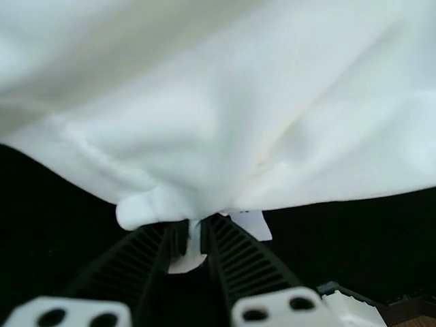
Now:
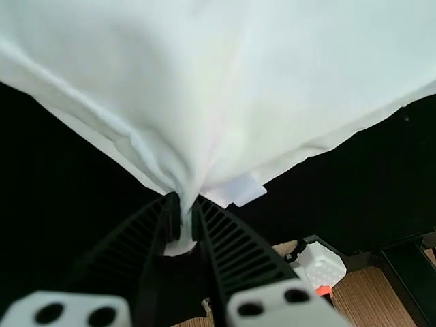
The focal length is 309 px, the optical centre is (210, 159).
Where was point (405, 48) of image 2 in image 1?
out of view
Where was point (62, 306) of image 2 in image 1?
on the gripper
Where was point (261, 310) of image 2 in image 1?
on the gripper
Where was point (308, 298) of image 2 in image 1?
on the gripper
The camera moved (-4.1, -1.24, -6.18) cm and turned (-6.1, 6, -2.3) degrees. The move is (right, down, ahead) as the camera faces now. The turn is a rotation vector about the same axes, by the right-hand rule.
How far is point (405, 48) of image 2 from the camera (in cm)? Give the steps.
Match in image 1: out of view, so can't triangulate
Estimated depth ~ 16.4 cm
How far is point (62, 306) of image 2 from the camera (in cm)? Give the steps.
Match in image 1: it moves with the camera, so can't triangulate
Estimated depth ~ 8.2 cm
